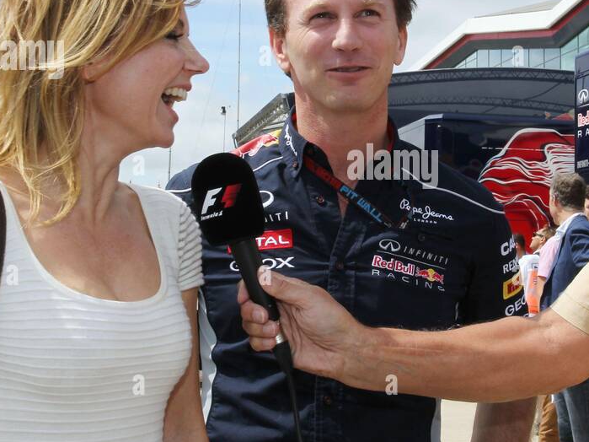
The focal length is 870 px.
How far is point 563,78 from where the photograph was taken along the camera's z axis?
17427 mm

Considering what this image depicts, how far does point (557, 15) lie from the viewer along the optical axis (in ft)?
110

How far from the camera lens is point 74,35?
1.82 metres

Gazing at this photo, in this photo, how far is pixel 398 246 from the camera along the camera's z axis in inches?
88.4

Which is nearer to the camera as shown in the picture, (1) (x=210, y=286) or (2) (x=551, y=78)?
(1) (x=210, y=286)

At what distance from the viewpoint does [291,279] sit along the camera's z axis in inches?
77.1

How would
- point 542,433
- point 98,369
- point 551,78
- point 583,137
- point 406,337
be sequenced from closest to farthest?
point 98,369 < point 406,337 < point 542,433 < point 583,137 < point 551,78

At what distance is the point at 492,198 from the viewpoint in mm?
2480

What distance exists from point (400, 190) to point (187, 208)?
1.91 ft

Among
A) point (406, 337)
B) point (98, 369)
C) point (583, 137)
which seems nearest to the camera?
point (98, 369)

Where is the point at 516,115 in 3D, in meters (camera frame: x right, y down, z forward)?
(3.24, -1.55, 12.50)

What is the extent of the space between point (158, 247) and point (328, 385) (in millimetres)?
531

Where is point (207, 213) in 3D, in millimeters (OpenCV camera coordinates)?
(-188, -16, 1950)

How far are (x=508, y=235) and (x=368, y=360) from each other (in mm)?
700

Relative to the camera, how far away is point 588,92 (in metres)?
9.38

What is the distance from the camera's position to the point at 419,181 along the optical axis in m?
2.38

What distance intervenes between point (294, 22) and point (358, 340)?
2.99ft

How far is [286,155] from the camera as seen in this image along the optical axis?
94.2 inches

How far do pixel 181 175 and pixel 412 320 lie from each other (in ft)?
2.63

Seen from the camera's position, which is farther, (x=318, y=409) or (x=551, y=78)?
(x=551, y=78)

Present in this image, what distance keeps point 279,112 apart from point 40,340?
57.7ft

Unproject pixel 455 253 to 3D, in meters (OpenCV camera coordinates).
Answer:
(0.43, 0.09, 2.33)

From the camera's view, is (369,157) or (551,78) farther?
(551,78)
